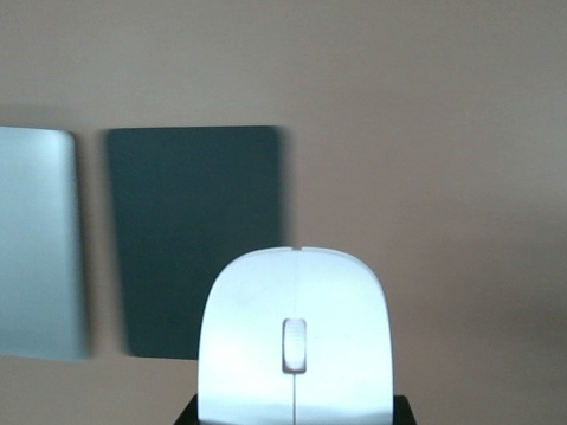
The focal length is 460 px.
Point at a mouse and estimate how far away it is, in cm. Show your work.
Location: (296, 351)
Edge pixels: (198, 392), (392, 392)
Span in the image = 392 − 198 = 194 px
Real span ≈ 5.8 cm
Distance = focal length × real span ÷ span in the image = 460 × 5.8 ÷ 194 = 13.8 cm
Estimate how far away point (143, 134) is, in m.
0.383
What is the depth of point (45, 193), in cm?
39.6
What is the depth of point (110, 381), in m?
0.437
